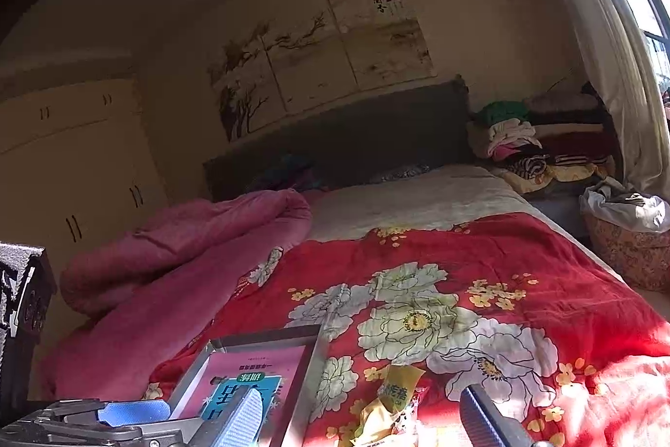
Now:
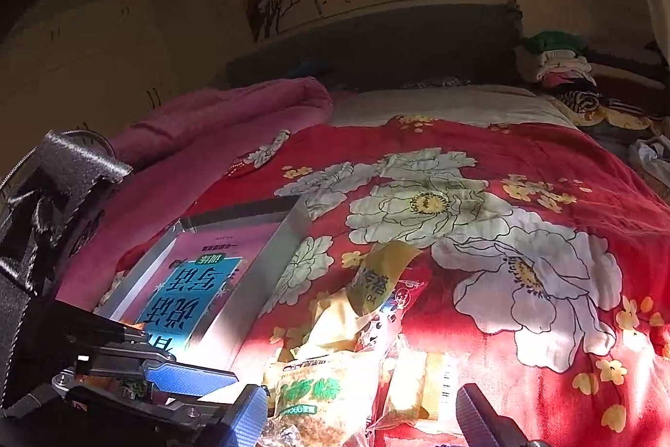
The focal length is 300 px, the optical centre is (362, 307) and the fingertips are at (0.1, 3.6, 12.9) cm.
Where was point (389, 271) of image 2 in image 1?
[407, 385]
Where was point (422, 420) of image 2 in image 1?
out of view
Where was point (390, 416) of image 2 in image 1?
out of view
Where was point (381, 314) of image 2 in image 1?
[405, 410]
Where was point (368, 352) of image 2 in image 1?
[403, 433]
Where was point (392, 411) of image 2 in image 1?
out of view
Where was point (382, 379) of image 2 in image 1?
out of view
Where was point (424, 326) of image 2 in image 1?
[431, 412]
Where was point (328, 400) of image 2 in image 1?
out of view
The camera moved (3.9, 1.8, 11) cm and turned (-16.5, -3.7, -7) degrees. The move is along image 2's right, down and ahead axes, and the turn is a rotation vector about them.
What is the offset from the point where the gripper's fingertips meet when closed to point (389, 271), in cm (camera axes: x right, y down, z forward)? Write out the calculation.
In image 1: (407, 385)
Lens distortion: small
Without the rotation = (407, 385) rotated by (16.5, 3.7, 7) degrees = (421, 303)
Disparity in x = 421 − 389 = 32 px
Pixels from centre = 421 − 362 = 59 px
Depth = (focal length × move right − pixels from centre × move ahead) / disparity = (300 × 3.9 − 59 × 11) / 32 = (1170 − 649) / 32 = 521 / 32 = 16.3 cm
Right of the camera = (x − centre x) × depth / focal length = (389 − 362) × 16.3 / 300 = 1.5 cm
Down from the camera = (y − centre y) × depth / focal length = (271 − 307) × 16.3 / 300 = -2.0 cm
From the fingertips = (right, down, depth) − fingertips = (1.5, -2.0, 16.3) − (0.1, 3.6, 12.9) = (1.4, -5.6, 3.4) cm
Between the fingers? no
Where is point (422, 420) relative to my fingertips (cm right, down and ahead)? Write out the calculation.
In image 1: out of view, so can't triangulate
Depth by eye ≈ 13.4 cm
Right of the camera ≈ 2.8 cm
Down from the camera ≈ 5.4 cm
From the fingertips = (right, down, depth) − fingertips = (2.8, 5.4, 13.4) − (0.1, 3.6, 12.9) = (2.7, 1.8, 0.5) cm
Between the fingers? maybe
